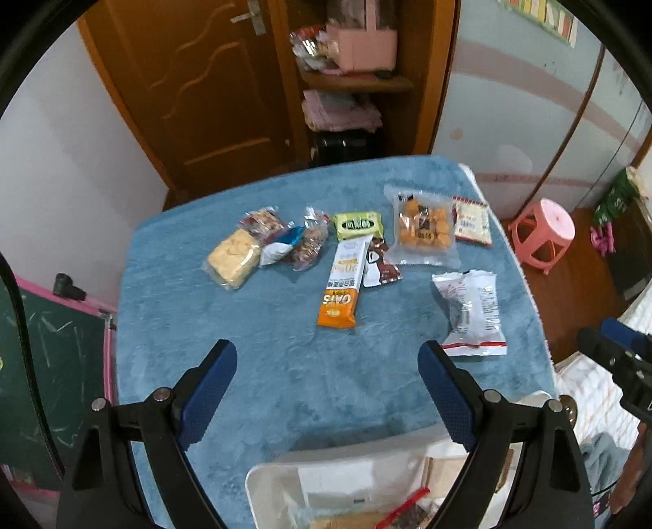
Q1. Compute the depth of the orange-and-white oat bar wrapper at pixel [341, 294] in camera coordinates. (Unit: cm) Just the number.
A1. 28.7

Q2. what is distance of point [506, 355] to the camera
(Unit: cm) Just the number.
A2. 25.8

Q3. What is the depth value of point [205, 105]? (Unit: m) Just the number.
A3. 0.927

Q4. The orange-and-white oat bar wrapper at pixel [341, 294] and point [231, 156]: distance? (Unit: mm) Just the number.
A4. 1319

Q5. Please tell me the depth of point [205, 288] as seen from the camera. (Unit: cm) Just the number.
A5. 33.3

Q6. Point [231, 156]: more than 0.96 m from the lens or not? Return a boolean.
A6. true

